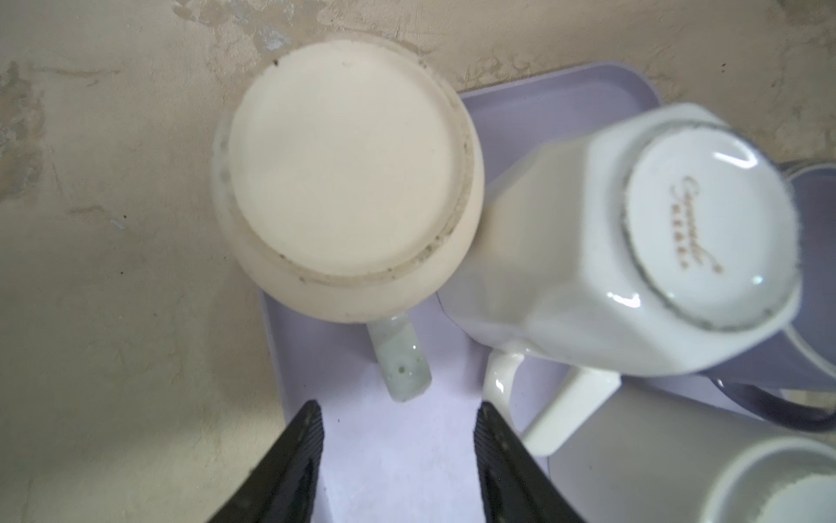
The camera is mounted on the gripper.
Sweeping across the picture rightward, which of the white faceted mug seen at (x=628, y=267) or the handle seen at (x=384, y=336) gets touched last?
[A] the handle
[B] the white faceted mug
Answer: [B]
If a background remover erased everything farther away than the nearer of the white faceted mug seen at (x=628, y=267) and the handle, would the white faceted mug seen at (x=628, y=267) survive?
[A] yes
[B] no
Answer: [A]
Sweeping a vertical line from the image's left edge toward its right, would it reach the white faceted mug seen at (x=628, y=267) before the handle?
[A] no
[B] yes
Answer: [A]
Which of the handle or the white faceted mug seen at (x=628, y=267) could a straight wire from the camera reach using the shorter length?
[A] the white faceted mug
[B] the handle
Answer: [A]
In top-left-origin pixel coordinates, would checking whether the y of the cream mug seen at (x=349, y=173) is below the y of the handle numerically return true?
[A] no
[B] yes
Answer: [B]
